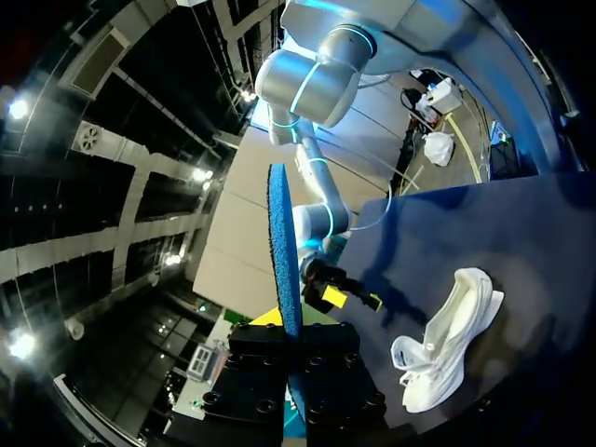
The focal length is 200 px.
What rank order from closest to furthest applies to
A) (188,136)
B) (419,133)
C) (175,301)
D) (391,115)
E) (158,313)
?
1. (419,133)
2. (391,115)
3. (188,136)
4. (158,313)
5. (175,301)

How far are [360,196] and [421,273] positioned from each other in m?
1.851

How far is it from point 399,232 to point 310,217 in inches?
13.76

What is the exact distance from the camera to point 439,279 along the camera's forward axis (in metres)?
0.371

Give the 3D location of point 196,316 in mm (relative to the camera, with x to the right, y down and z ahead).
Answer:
(-3773, 3337, 6256)

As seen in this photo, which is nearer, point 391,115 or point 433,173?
point 433,173

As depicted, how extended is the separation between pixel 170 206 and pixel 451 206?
21.994 ft

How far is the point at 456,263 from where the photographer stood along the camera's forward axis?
1.103 feet

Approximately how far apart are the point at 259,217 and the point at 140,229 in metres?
4.165

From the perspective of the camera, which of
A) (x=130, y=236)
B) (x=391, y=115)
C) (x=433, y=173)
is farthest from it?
(x=130, y=236)

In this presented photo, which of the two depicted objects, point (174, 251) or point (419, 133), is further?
point (174, 251)

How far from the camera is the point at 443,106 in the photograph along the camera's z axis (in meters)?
1.373

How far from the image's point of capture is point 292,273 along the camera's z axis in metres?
0.079

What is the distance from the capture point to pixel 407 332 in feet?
1.261

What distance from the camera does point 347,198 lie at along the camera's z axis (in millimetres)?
2182

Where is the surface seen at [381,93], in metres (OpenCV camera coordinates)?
(1.138, -1.806, 2.009)

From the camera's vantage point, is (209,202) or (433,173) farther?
(209,202)

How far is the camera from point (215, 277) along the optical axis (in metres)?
2.474

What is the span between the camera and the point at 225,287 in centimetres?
250.0

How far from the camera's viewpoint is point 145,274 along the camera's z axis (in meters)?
5.037

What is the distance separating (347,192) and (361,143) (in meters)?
0.651

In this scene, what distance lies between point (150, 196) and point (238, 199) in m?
3.915

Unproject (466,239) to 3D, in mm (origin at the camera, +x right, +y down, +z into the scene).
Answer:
(392, 27, 329)
